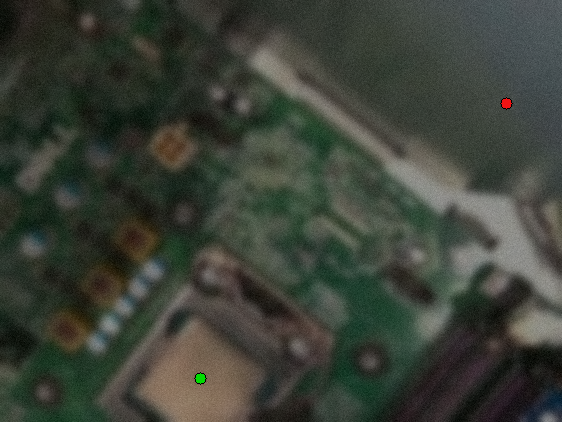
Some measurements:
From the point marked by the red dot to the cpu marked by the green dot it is 13.1 centimeters.
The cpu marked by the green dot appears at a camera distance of 18.4 centimeters.
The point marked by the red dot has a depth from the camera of 8.9 centimeters.
